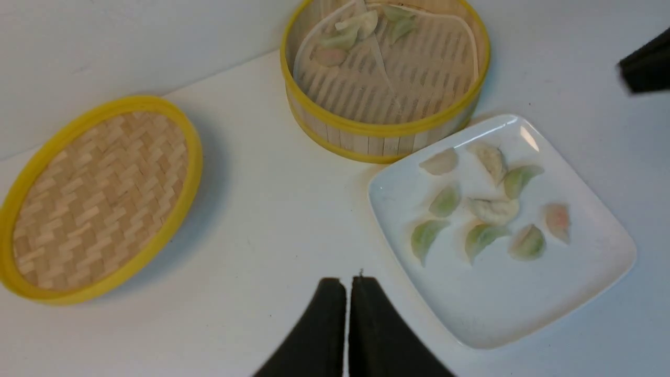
Identify whichever of the plate near (523, 298) and point (370, 352) lies farther from the camera. Answer in JSON.
Answer:
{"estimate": "plate near (523, 298)"}
1.2 meters: is point (196, 180) farther than that from the camera? Answer in JSON.
Answer:
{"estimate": false}
Please report the distance between the lens and point (322, 198). [meters] Answer in JSON.
Answer:
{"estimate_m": 0.561}
How far off is point (493, 324) from whoever took this picture, in meters? Answer in JSON.
Answer:
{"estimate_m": 0.475}
Give me the depth of point (65, 40). [meters] Answer in JSON.
Answer:
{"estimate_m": 0.519}
Is point (216, 281) nearer than 0.3 meters to the camera or not? Answer in JSON.
Answer:
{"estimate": false}
What's the z-distance of point (554, 259) from the camera, in meters? Answer in JSON.
Answer:
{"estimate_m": 0.504}
